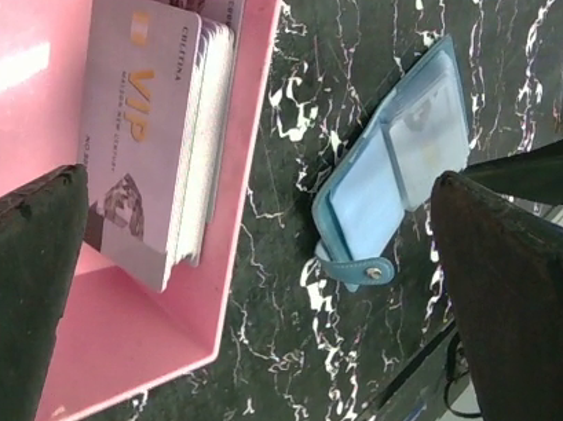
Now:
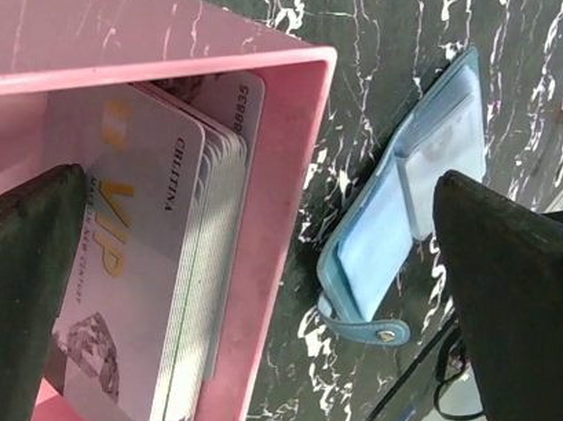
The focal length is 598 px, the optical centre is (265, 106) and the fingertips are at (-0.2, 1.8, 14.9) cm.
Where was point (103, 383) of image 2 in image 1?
[132, 228]
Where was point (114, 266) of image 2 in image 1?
[140, 133]
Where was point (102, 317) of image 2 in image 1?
[130, 176]
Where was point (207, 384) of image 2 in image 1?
[208, 230]
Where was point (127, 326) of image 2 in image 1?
[149, 176]
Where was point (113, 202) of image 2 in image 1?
[139, 86]
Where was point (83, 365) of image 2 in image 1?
[116, 220]
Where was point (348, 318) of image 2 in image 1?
[341, 260]
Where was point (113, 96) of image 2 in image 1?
[138, 7]
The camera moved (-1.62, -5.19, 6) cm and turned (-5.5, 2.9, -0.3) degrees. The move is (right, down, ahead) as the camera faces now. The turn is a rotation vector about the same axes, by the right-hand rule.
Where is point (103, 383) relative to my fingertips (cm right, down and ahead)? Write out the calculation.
Same point in image 1: (132, 228)
Lens distortion: small
Corrected for the turn = (132, 228) rotated by (5.5, -2.9, 0.3) degrees = (102, 170)
Shift in y = 170 - 383 = -213 px
Pixels from centre = 170 - 106 = 64 px
Depth = (focal length × move down - pixels from centre × move ahead) / shift = (598 × (-5.19) - 64 × 6) / (-213) = (-3103.62 - 384) / (-213) = -3487.62 / (-213) = 16.4 cm
Right of the camera = (x - centre x) × depth / focal length = (103 - 265) × 16.4 / 598 = -4.4 cm
Down from the camera = (y - centre y) × depth / focal length = (383 - 106) × 16.4 / 598 = 7.6 cm
From the fingertips = (right, down, depth) - fingertips = (-4.4, 7.6, 16.4) - (-0.2, 1.8, 14.9) = (-4.2, 5.8, 1.5) cm
Between the fingers? no
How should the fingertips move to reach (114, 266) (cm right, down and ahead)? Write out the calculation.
Same point in image 1: (140, 133)
Lens distortion: small
Corrected for the turn = (140, 133) rotated by (5.5, -2.9, 0.3) degrees = (108, 75)
Shift in y = 75 - 266 = -191 px
Pixels from centre = 75 - 106 = -31 px
Depth = (focal length × move down - pixels from centre × move ahead) / shift = (598 × (-5.19) - (-31) × 6) / (-191) = (-3103.62 - (-186)) / (-191) = -2917.62 / (-191) = 15.3 cm
Right of the camera = (x - centre x) × depth / focal length = (114 - 265) × 15.3 / 598 = -3.9 cm
Down from the camera = (y - centre y) × depth / focal length = (266 - 106) × 15.3 / 598 = 4.1 cm
From the fingertips = (right, down, depth) - fingertips = (-3.9, 4.1, 15.3) - (-0.2, 1.8, 14.9) = (-3.7, 2.3, 0.4) cm
Between the fingers? maybe
